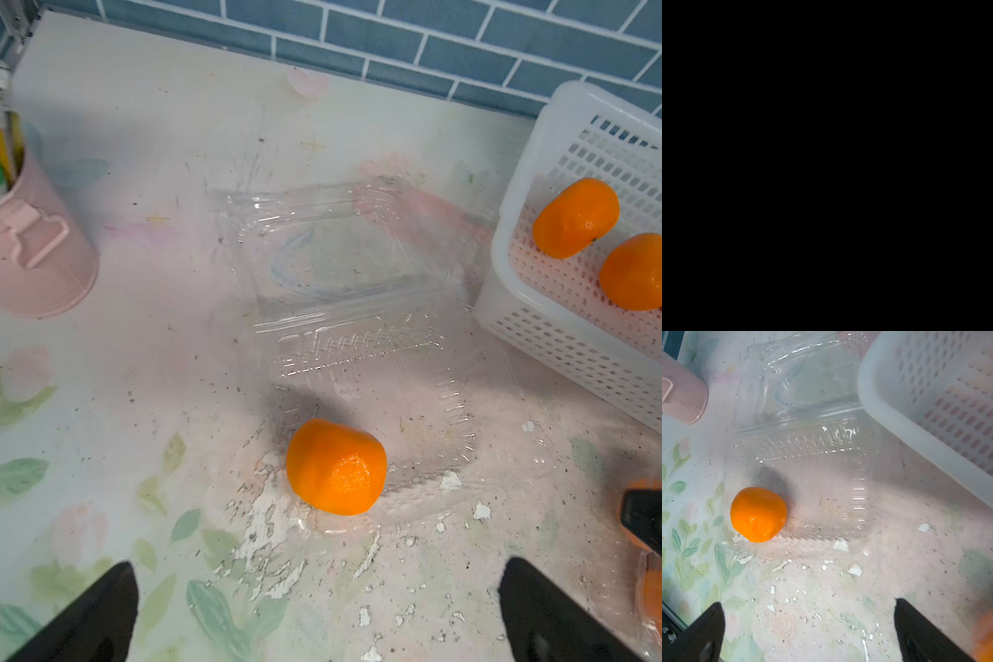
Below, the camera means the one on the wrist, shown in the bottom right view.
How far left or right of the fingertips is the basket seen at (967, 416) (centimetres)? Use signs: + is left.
-18
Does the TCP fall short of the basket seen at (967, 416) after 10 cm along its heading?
yep
